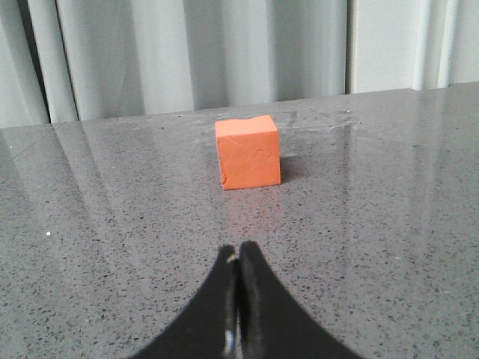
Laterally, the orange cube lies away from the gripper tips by 0.8cm to the right.
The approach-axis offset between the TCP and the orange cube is 24.1cm.
